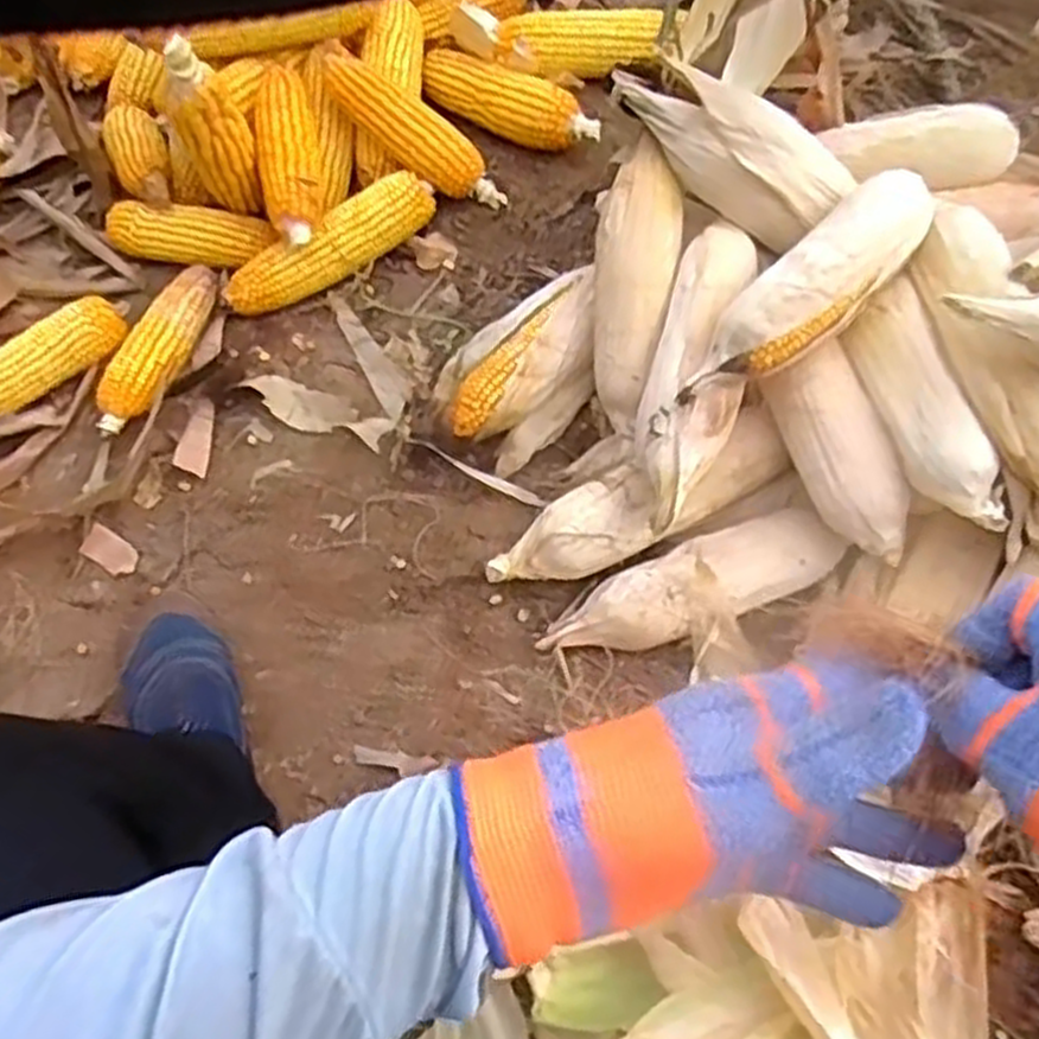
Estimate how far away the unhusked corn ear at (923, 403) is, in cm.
65.0
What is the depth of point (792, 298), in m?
0.657
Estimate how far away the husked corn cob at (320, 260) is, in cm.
89.3
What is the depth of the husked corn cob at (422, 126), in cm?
88.3
